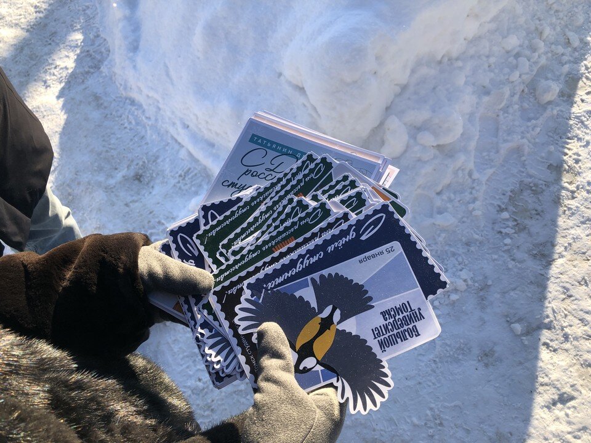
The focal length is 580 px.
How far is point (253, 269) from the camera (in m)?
0.497
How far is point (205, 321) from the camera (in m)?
0.494
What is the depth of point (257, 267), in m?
0.497
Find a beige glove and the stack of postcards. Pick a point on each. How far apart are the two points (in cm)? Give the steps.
Beige glove: at (170, 277), depth ≈ 48.4 cm
Stack of postcards: at (306, 263), depth ≈ 48.7 cm
Difference in the image plane ≈ 11.5 cm
Depth difference = 48.7 - 48.4 = 0.3 cm
Distance = sqrt(difference in the image plane^2 + depth difference^2) = sqrt(11.5^2 + 0.3^2) = 11.5 cm
